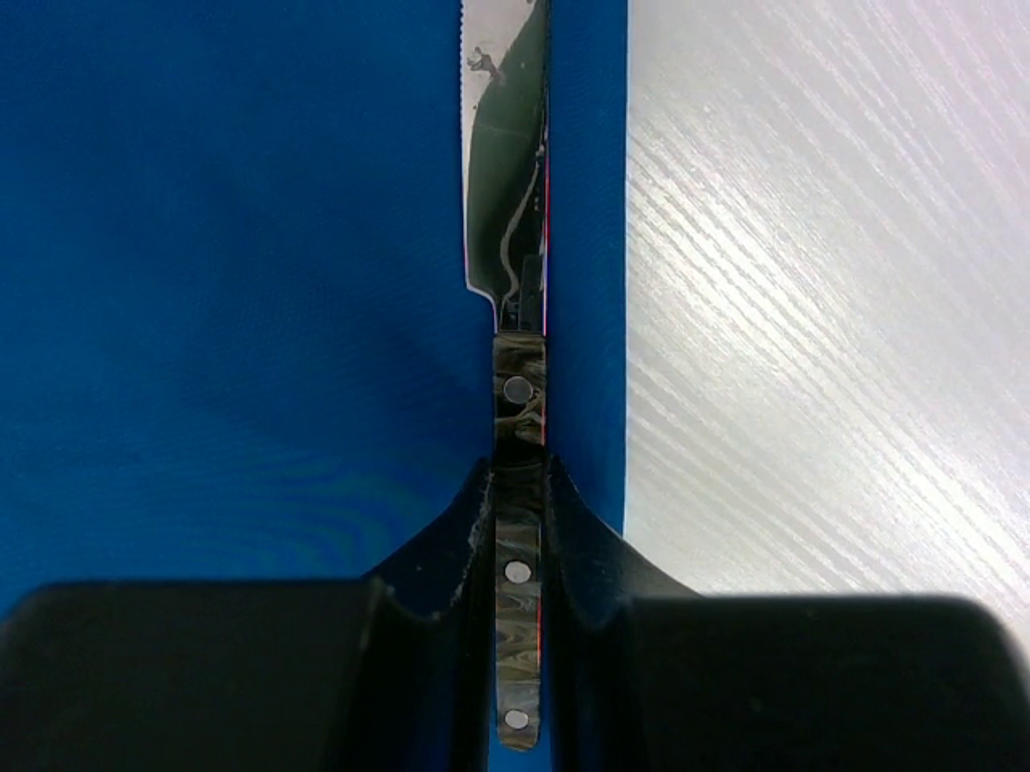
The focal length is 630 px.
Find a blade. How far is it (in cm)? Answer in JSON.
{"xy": [502, 31], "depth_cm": 12.1}
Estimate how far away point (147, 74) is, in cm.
11.9
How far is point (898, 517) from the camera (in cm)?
16.5
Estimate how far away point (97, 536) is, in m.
0.15
